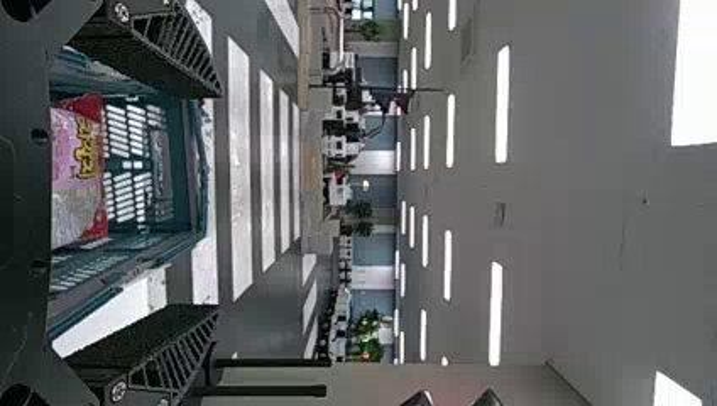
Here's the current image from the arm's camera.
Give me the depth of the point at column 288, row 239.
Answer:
Somewhere near 18.0 ft.
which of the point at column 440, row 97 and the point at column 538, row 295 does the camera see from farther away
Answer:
The point at column 440, row 97 is the farther one.
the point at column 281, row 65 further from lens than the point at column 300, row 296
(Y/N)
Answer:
N.
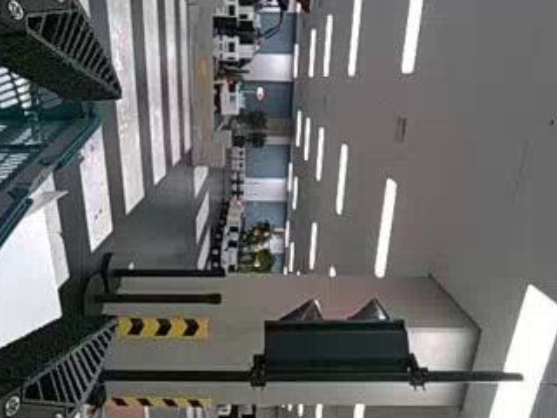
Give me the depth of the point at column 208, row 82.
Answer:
Somewhere near 22.6 ft.
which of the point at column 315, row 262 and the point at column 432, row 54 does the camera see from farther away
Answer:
The point at column 315, row 262 is the farther one.
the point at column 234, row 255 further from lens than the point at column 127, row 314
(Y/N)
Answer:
Y.
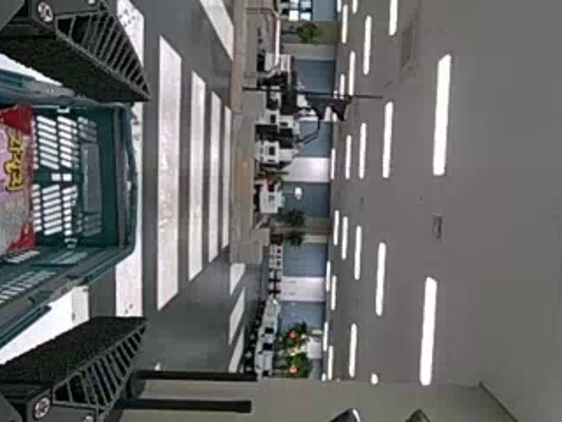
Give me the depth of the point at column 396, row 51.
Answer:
Somewhere near 20.0 ft.
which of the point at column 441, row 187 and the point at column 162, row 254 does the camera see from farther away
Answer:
The point at column 441, row 187 is the farther one.
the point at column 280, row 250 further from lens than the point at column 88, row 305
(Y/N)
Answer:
Y.
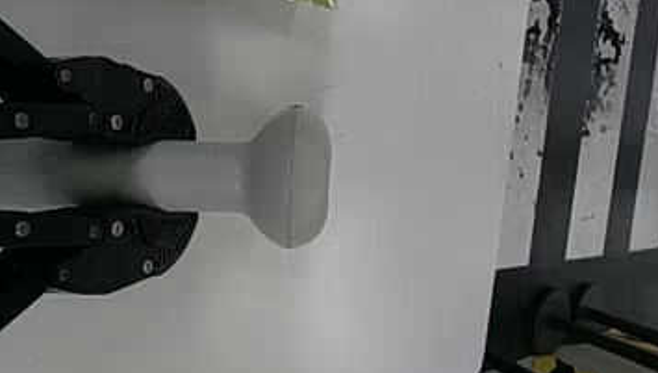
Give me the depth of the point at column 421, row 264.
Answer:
Somewhere near 1.1 ft.
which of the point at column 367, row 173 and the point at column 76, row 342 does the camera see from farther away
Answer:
The point at column 367, row 173 is the farther one.
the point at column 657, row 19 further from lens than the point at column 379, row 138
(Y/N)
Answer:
Y.
